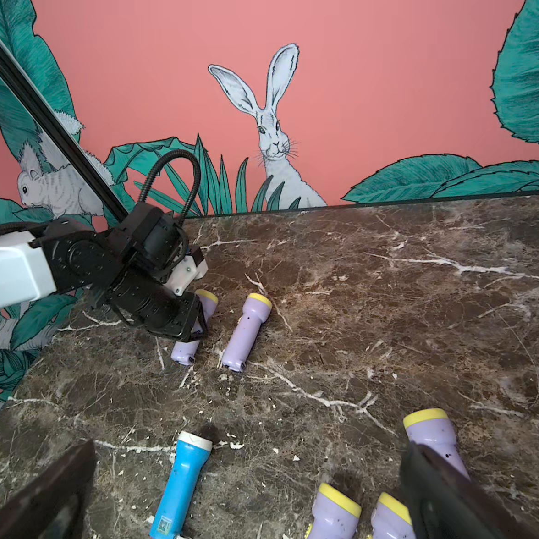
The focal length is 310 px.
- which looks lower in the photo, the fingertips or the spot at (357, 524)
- The spot at (357, 524).
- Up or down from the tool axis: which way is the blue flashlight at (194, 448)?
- Down.
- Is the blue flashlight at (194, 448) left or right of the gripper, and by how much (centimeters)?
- 7.1 centimeters left.
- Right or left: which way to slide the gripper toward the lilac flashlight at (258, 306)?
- Right.
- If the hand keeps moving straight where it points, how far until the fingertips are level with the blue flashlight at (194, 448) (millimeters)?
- Roughly 210 millimeters.
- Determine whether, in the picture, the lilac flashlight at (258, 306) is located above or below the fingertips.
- Above.
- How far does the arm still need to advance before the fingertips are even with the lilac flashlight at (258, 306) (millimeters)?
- Roughly 378 millimeters.
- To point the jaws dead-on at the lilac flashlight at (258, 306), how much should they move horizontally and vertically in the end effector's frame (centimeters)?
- 1.6 centimeters right, 17.3 centimeters down.
